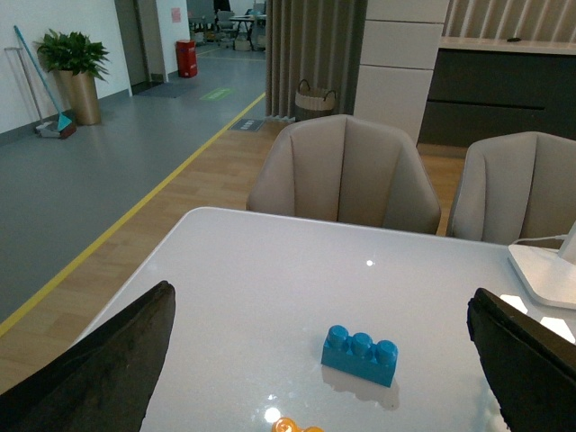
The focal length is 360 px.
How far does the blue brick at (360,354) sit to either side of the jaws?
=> Right by 83 millimeters.
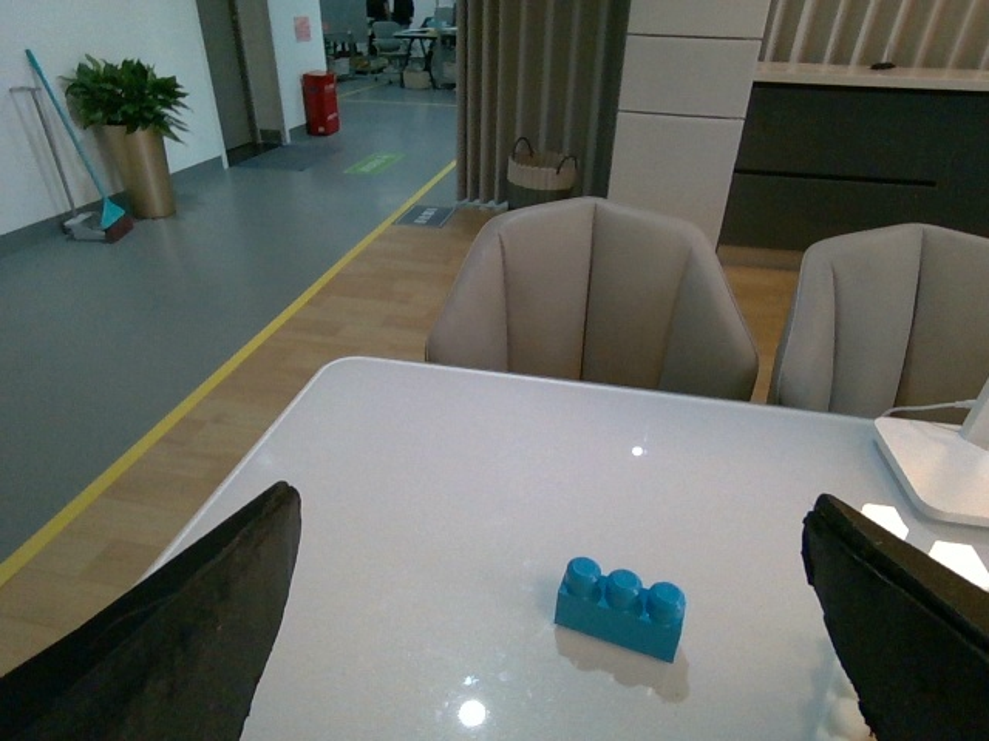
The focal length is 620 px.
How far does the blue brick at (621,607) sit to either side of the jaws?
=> Right by 85 millimeters.
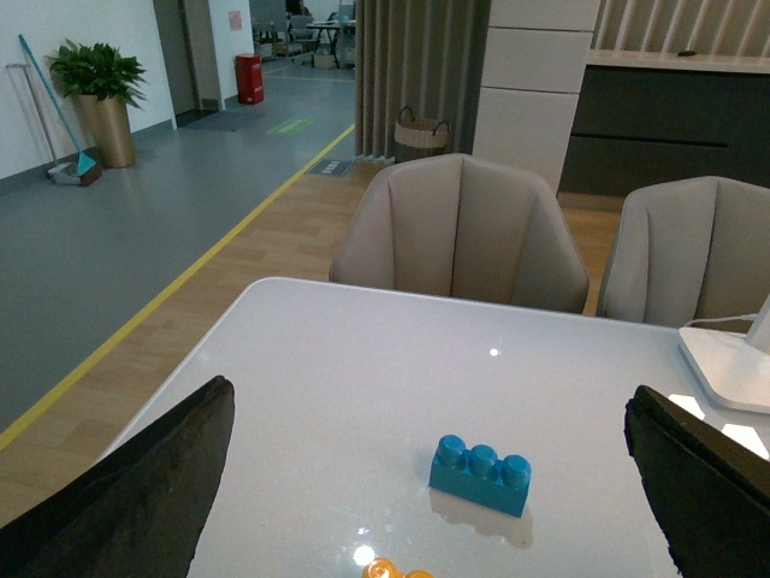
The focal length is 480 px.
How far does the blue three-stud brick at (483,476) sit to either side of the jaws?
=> Right by 84 millimeters.
